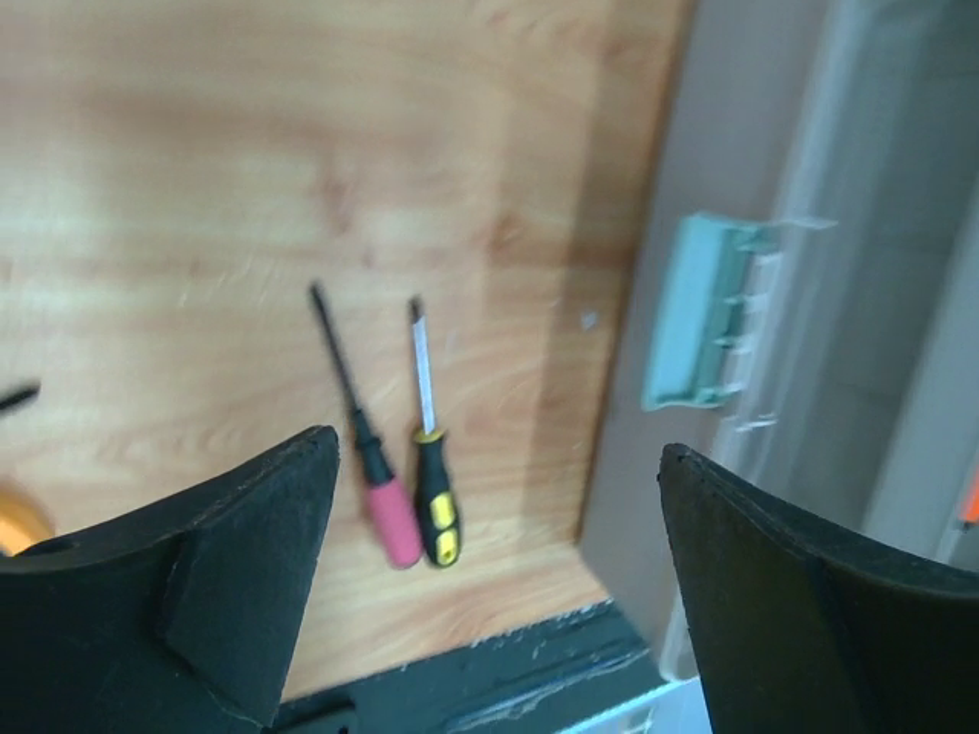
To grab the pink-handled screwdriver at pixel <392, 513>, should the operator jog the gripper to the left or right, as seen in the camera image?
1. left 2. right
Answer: 1.
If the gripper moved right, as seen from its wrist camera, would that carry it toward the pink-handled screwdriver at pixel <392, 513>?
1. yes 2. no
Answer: 2.
